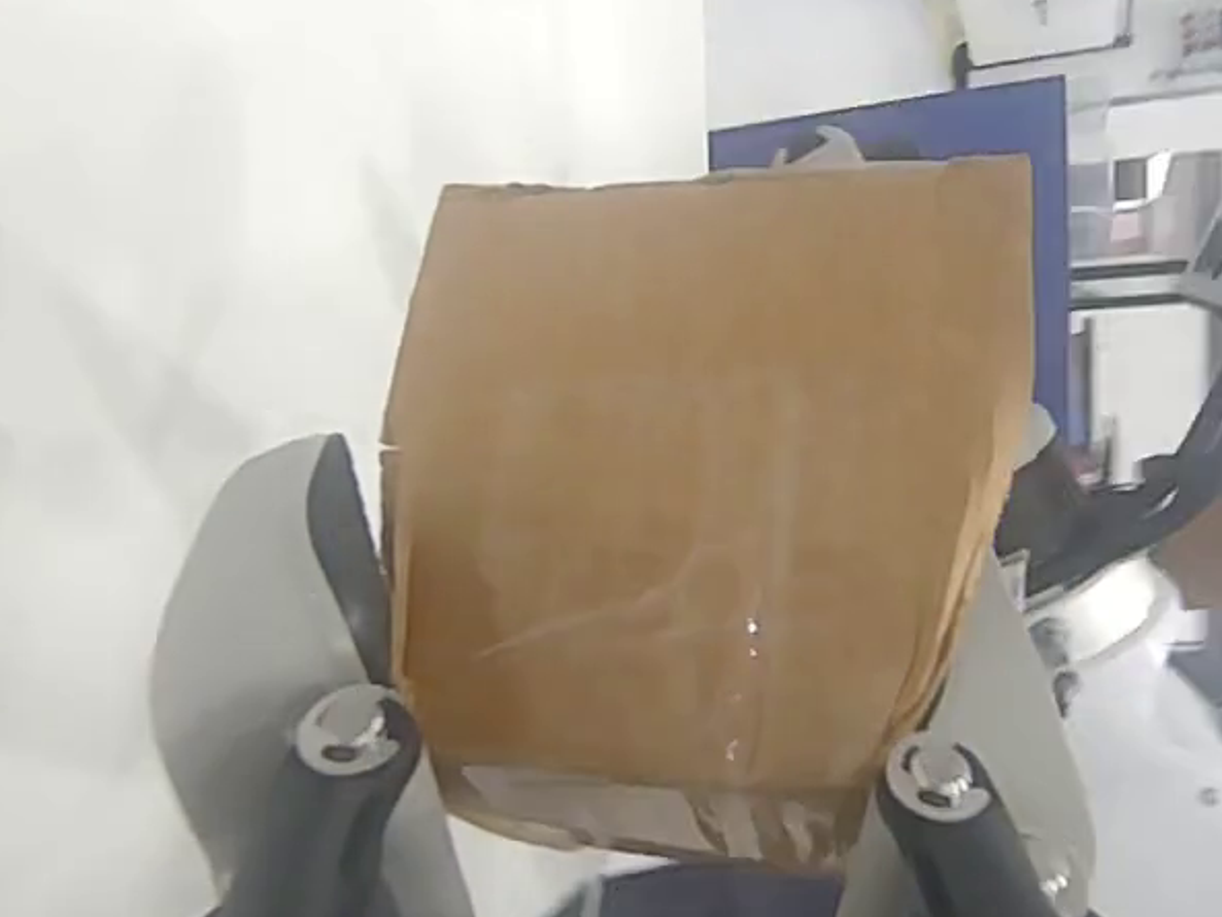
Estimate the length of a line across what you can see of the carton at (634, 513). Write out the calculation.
Real size ≈ 7.1 cm
Opposite edges: (382, 513), (998, 513)
Size in the image = 998 - 382 = 616 px
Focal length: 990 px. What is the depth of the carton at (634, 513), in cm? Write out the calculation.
Depth = focal length × real size / size in the image = 990 × 7.1 / 616 = 11.4 cm
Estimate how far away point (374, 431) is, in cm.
28.1
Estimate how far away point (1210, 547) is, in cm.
71.9
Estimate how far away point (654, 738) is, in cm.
10.9
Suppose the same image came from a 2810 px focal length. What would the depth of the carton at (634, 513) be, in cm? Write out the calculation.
Depth = focal length × real size / size in the image = 2810 × 7.1 / 616 = 32.4 cm
